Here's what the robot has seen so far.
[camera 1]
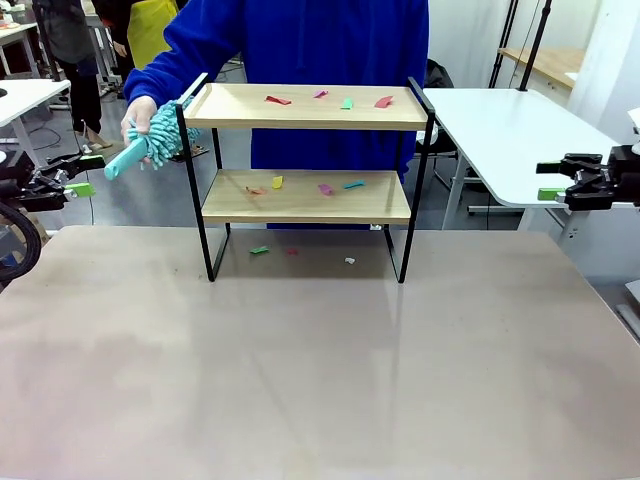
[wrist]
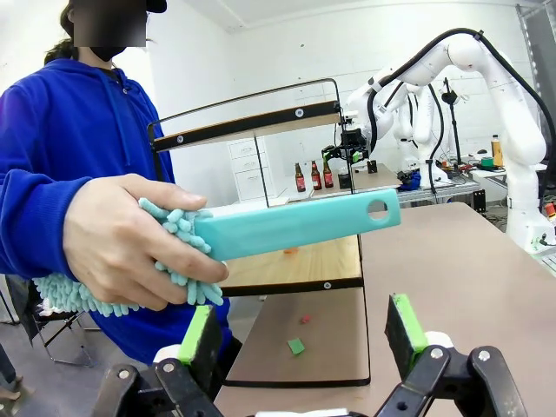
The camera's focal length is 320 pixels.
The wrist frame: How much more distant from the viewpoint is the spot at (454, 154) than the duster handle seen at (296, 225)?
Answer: Approx. 2.45 m
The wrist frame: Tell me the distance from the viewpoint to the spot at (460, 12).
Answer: Approx. 2.75 m
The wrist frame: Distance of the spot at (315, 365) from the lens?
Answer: Approx. 0.42 m
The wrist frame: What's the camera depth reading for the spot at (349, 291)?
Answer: Approx. 0.60 m
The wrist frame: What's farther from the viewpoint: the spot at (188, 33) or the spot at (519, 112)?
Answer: The spot at (188, 33)
